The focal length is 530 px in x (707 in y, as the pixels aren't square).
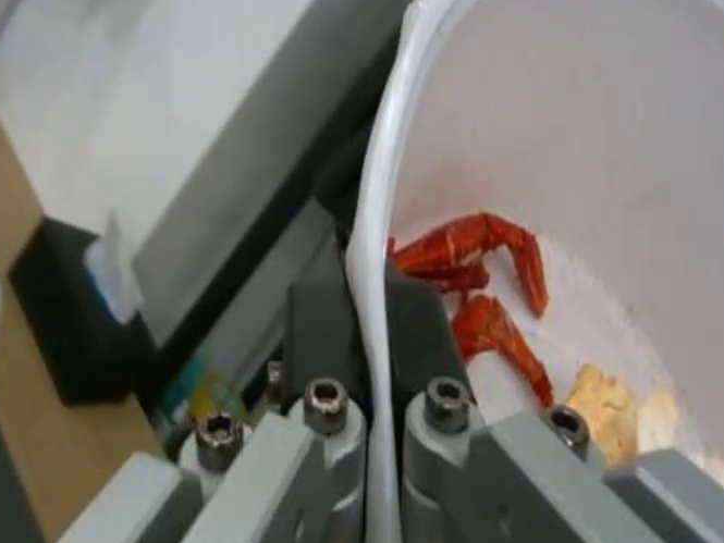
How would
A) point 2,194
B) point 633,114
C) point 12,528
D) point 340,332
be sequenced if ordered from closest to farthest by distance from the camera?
point 340,332
point 633,114
point 12,528
point 2,194

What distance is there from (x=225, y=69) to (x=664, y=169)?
0.77m

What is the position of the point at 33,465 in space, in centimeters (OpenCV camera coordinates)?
(-40.0, 17.7, 60.0)

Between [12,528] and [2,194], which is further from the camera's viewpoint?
[2,194]

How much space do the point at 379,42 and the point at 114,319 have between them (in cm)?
61.2

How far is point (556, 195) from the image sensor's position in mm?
222

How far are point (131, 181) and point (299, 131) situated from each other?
317 mm

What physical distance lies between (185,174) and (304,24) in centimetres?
27.1

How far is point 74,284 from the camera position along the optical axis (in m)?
0.71

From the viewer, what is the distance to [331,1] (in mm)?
862

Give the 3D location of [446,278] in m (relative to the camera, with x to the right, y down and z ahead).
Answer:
(0.031, 0.002, 0.199)

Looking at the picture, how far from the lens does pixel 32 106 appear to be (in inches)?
38.45

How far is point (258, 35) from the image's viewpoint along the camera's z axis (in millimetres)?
853

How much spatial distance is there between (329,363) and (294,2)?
2.676ft

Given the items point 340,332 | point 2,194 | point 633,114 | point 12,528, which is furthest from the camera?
point 2,194

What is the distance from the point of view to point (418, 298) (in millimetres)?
120

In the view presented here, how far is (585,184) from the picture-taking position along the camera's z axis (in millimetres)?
220

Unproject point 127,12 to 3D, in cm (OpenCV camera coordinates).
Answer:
(-43.7, -36.3, 93.6)

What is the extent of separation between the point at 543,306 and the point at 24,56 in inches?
44.98

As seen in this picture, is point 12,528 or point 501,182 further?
point 12,528

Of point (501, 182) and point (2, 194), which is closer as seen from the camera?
point (501, 182)

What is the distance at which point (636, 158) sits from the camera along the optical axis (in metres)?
0.21

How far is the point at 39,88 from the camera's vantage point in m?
0.98
